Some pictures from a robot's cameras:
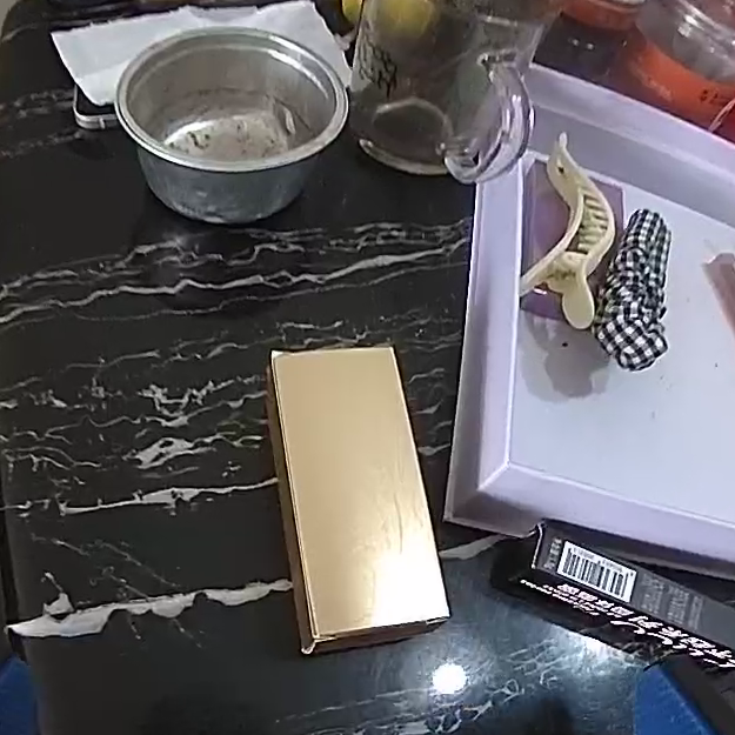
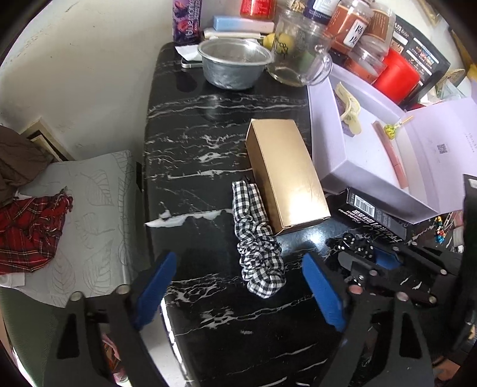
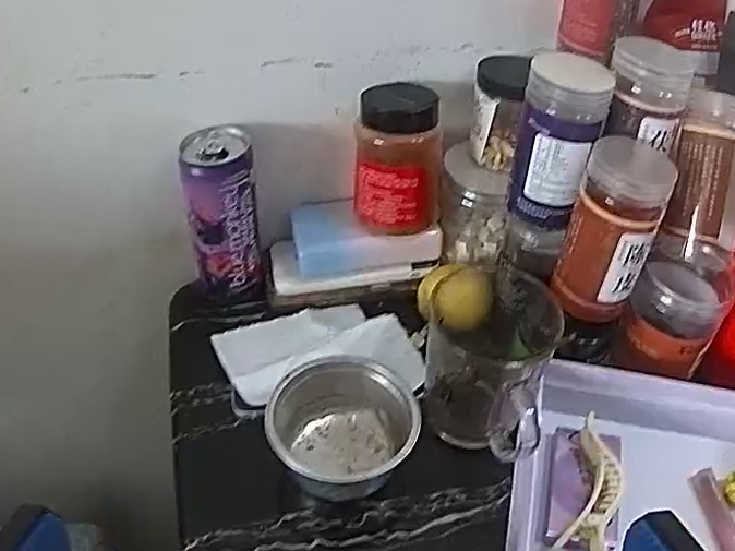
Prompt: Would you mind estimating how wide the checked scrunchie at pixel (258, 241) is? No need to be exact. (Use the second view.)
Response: Around 3 cm

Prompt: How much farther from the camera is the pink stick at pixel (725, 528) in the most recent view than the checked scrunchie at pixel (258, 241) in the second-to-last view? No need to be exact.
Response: 26 cm

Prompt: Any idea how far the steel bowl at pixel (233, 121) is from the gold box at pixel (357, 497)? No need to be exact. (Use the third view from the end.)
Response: Around 21 cm

